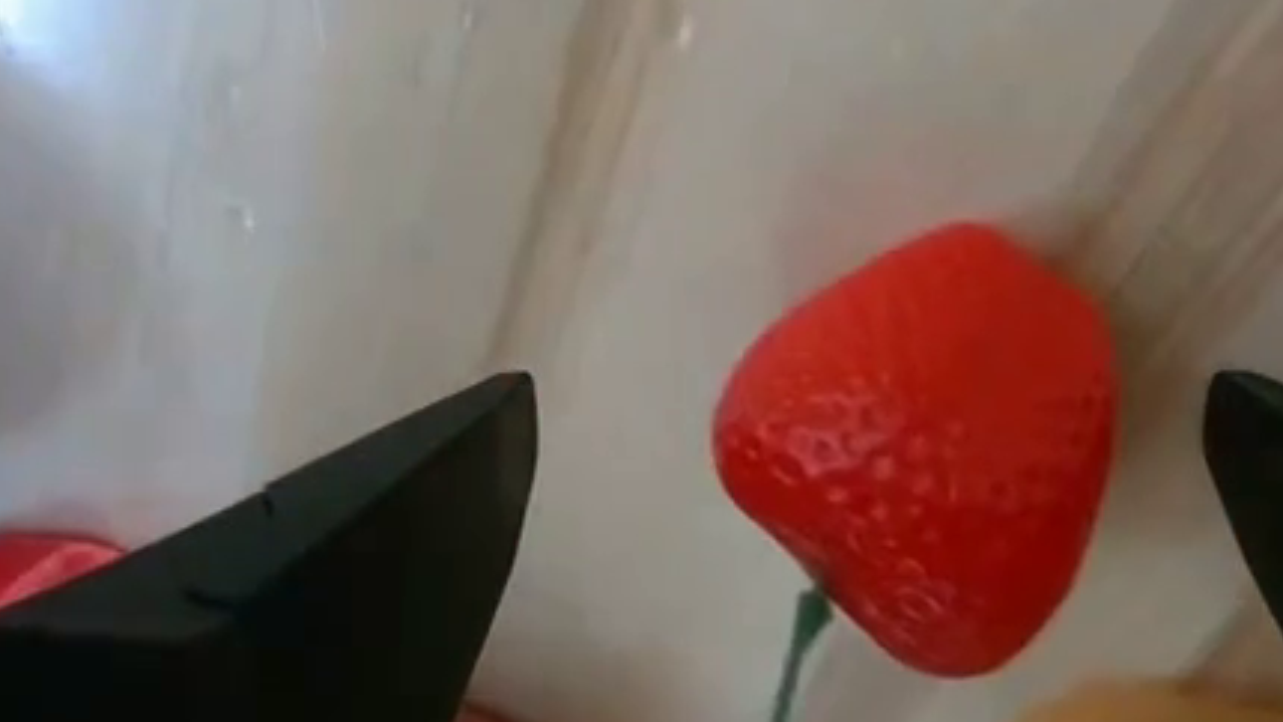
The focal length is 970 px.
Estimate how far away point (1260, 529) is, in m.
0.097
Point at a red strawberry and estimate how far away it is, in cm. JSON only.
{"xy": [917, 398], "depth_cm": 8.8}
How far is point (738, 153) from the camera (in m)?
0.111
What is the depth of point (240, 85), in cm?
12.1
